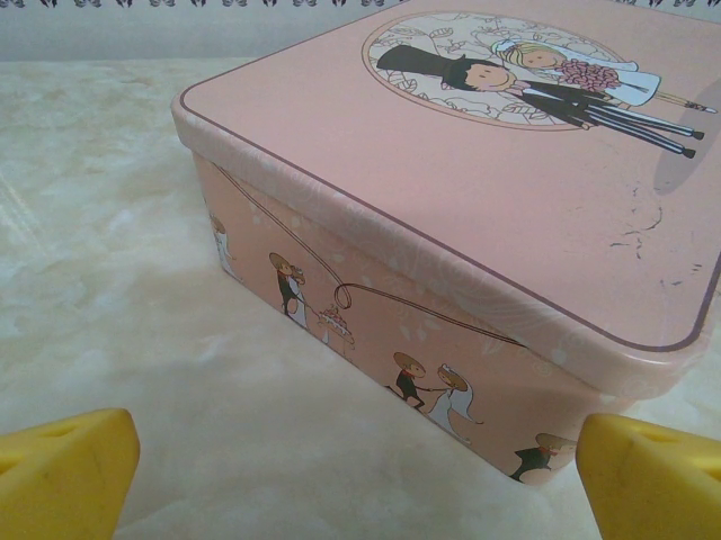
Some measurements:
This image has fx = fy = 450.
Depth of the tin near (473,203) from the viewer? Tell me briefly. Approximately 123 millimetres.
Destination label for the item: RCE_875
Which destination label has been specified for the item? RCE_875
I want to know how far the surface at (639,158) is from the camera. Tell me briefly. Somewhere near 142 millimetres.
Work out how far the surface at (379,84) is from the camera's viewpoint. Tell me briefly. Somewhere near 170 millimetres.
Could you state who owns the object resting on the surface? The photo does not show who owns it, so I cannot tell.
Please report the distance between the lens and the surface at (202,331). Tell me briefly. Looks like 194 millimetres.
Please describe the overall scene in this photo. A pink box with a lid, decorated with illustrations of brides and grooms, rests on a pale, marbled surface. Two yellow gripper fingers are visible at the lower corners, and a light wall with a row of dark butterfly-like motifs appears in the background.
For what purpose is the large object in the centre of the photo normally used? Storing small items or treats
